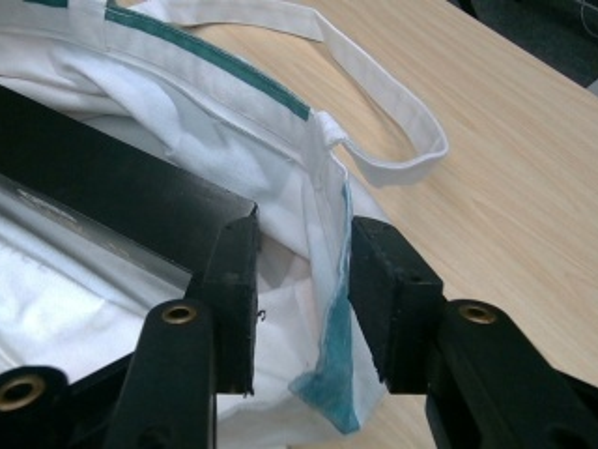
Query: Which lies at a shorter distance from the camera: the spot at pixel x=397, y=118 or the black box @ x=79, y=184?
Result: Between the spot at pixel x=397, y=118 and the black box @ x=79, y=184, the one closer to the camera is the black box @ x=79, y=184.
Query: Is the spot at pixel x=2, y=146 set back farther from the camera than the spot at pixel x=170, y=158?
Result: no
Query: Depth-wise, which is further back, the spot at pixel x=453, y=234 or the spot at pixel x=529, y=115?
Result: Comparing the spot at pixel x=453, y=234 with the spot at pixel x=529, y=115, the object at greater depth is the spot at pixel x=529, y=115.
Query: Is the spot at pixel x=2, y=352 nearer to the camera than the spot at pixel x=561, y=60, or the other way round?
Result: Of the spot at pixel x=561, y=60 and the spot at pixel x=2, y=352, nearest the camera position is the spot at pixel x=2, y=352.
Query: I'd like to know the distance between the black box @ x=79, y=184 and the spot at pixel x=170, y=158.
Result: The distance from the black box @ x=79, y=184 to the spot at pixel x=170, y=158 is 0.066 m.
Query: If you measured straight from the spot at pixel x=561, y=60 to the spot at pixel x=529, y=115 with a ruler, what would you get?
Result: The straight-line distance between the spot at pixel x=561, y=60 and the spot at pixel x=529, y=115 is 1.316 m.
